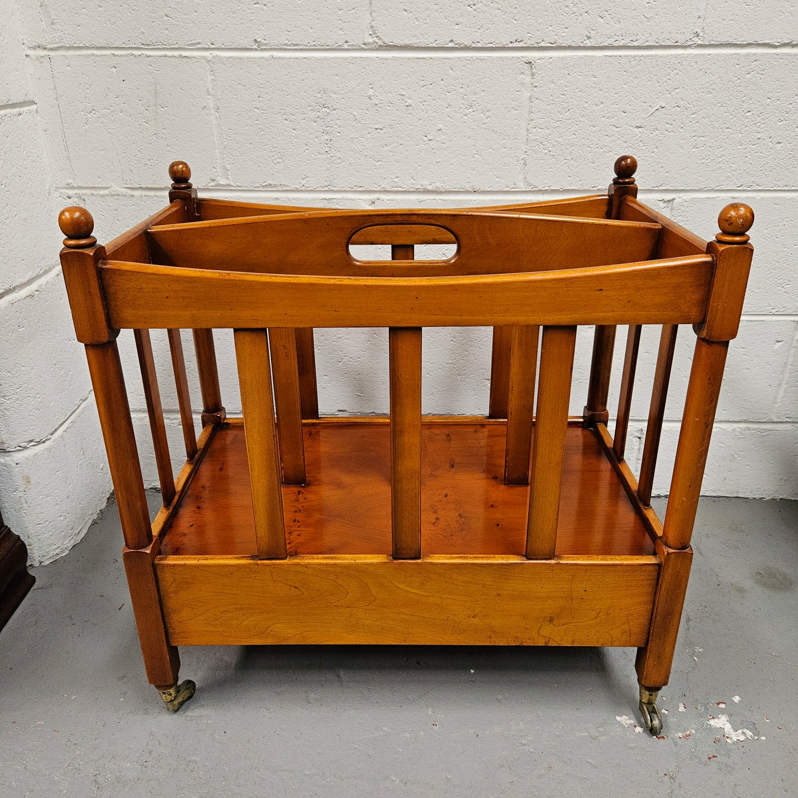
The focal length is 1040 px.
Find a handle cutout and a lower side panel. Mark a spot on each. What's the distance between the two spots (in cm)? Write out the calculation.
Handle cutout: at (405, 236), depth ≈ 96.6 cm
Lower side panel: at (406, 599), depth ≈ 83.6 cm
Gap in the image plane ≈ 31.2 cm
Depth gap = 96.6 - 83.6 = 13.0 cm
Total distance = √(gap in the image plane² + depth gap²) = √(31.2² + 13.0²) = 33.8 cm
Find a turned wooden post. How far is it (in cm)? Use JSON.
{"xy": [695, 438], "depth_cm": 77.5}
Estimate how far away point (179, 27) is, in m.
1.01
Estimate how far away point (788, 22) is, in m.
0.99
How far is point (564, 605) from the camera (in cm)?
83.4
